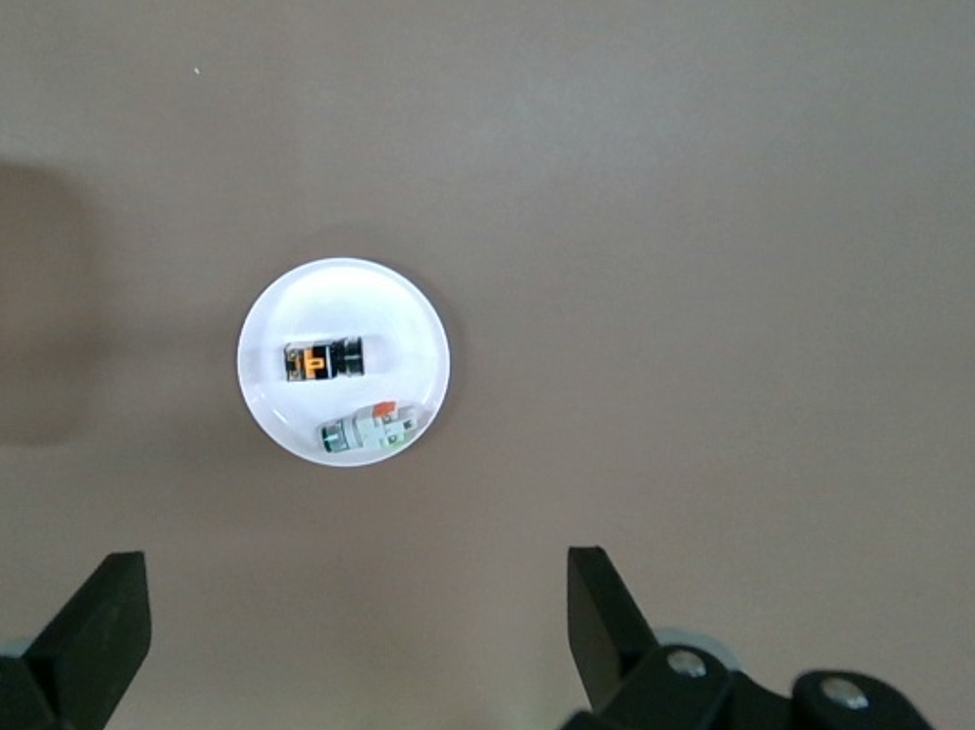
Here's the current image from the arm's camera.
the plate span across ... 18.3 centimetres
